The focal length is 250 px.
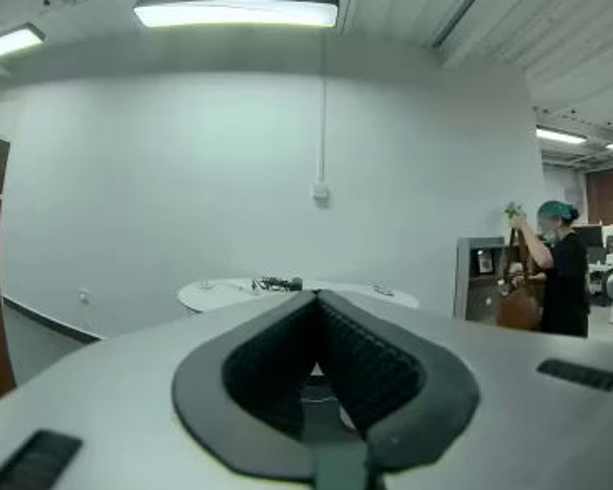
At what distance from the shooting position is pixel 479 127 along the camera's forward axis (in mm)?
1553

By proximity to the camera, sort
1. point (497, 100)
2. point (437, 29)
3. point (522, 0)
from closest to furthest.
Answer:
point (522, 0), point (437, 29), point (497, 100)

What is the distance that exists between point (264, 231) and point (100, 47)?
221.5 centimetres

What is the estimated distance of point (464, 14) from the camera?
1.073m

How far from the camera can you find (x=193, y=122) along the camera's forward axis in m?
1.491

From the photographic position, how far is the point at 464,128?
1551 millimetres

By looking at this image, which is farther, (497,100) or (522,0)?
(497,100)

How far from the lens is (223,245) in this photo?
5.214 feet

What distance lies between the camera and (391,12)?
118.0 cm

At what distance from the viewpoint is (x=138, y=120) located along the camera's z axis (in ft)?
4.837

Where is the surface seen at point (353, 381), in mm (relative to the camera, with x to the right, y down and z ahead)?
(18, 55, 99)

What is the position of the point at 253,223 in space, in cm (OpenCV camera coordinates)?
(-33.7, -12.9, 157.9)

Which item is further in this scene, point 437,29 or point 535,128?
point 535,128

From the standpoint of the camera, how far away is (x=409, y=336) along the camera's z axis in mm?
80

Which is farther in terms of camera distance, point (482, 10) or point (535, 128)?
point (535, 128)

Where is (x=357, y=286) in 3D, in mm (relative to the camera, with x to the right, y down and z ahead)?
(317, 265, 1590)

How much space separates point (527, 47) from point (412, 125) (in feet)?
4.526

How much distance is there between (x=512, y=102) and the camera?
1.537 metres

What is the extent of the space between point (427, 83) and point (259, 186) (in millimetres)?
1482

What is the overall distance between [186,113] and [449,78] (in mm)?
2042

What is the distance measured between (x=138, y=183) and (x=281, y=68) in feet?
4.292

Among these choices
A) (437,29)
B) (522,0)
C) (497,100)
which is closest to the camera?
(522,0)

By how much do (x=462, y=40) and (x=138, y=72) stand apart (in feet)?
8.255
